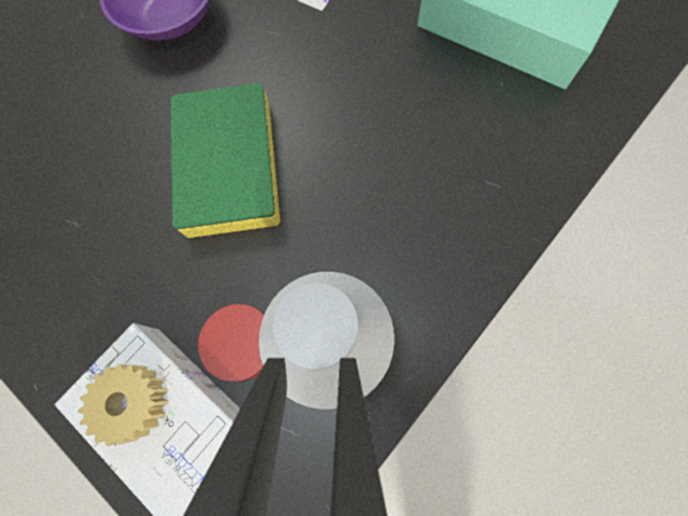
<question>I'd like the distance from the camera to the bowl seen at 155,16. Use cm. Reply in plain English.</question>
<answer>The bowl seen at 155,16 sits about 37.6 cm away.</answer>
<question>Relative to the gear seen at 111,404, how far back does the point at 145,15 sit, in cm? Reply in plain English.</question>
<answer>That's about 13.6 cm.</answer>
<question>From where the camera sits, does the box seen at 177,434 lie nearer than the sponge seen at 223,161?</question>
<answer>yes</answer>
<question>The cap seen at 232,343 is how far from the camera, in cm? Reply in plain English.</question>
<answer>Depth: 28.2 cm.</answer>
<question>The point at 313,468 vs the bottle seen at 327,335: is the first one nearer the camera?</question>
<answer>no</answer>
